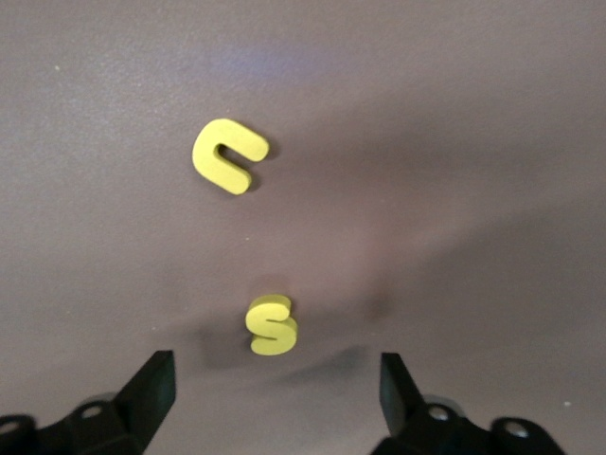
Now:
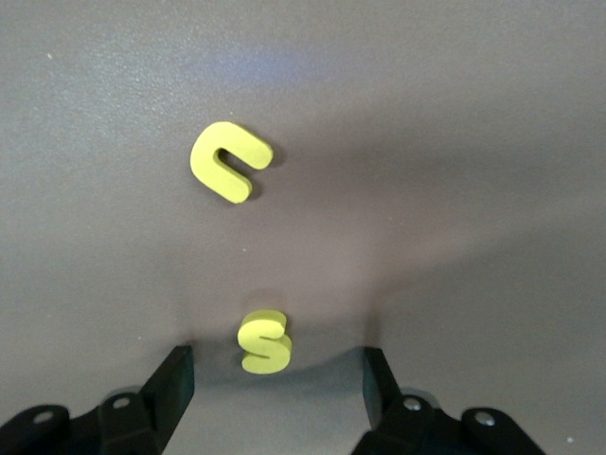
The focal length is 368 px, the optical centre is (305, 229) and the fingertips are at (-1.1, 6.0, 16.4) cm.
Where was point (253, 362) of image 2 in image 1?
[261, 344]
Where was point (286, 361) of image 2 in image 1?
[293, 342]
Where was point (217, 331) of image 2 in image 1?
[225, 316]
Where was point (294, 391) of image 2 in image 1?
[302, 372]
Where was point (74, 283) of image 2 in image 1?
[89, 280]
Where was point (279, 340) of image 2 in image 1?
[285, 322]
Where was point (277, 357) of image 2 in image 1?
[284, 339]
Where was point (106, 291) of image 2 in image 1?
[119, 285]
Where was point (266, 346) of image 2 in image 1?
[272, 329]
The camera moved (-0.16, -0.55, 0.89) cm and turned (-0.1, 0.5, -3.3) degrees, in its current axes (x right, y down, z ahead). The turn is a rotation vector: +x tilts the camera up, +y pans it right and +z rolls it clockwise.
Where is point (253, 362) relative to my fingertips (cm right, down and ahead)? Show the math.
In image 1: (261, 344)
Lens distortion: small
Corrected for the turn = (261, 344) rotated by (0.1, -0.5, 3.3) degrees = (251, 341)
Disparity in y = 341 − 362 = -21 px
Pixels from centre = 341 − 229 = 112 px
Depth = (focal length × move down − pixels from centre × move ahead) / disparity = (368 × (-0.55) − 112 × 0.89) / (-21) = (-202.4 − 99.68) / (-21) = -302.08 / (-21) = 14.4 cm
Right of the camera = (x − centre x) × depth / focal length = (253 − 305) × 14.4 / 368 = -2.0 cm
Down from the camera = (y − centre y) × depth / focal length = (362 − 229) × 14.4 / 368 = 5.2 cm
From the fingertips = (right, down, depth) − fingertips = (-2.0, 5.2, 14.4) − (-1.1, 6.0, 16.4) = (-0.9, -0.8, -2.0) cm
Would the fingertips close on that exact spot? yes
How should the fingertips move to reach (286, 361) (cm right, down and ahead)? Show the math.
In image 1: (293, 342)
Lens distortion: small
Corrected for the turn = (293, 342) rotated by (0.1, -0.5, 3.3) degrees = (283, 340)
Disparity in y = 340 − 361 = -21 px
Pixels from centre = 340 − 229 = 111 px
Depth = (focal length × move down − pixels from centre × move ahead) / disparity = (368 × (-0.55) − 111 × 0.89) / (-21) = (-202.4 − 98.79) / (-21) = -301.19 / (-21) = 14.3 cm
Right of the camera = (x − centre x) × depth / focal length = (286 − 305) × 14.3 / 368 = -0.7 cm
Down from the camera = (y − centre y) × depth / focal length = (361 − 229) × 14.3 / 368 = 5.1 cm
From the fingertips = (right, down, depth) − fingertips = (-0.7, 5.1, 14.3) − (-1.1, 6.0, 16.4) = (0.4, -0.9, -2.1) cm
Would the fingertips close on that exact spot? maybe
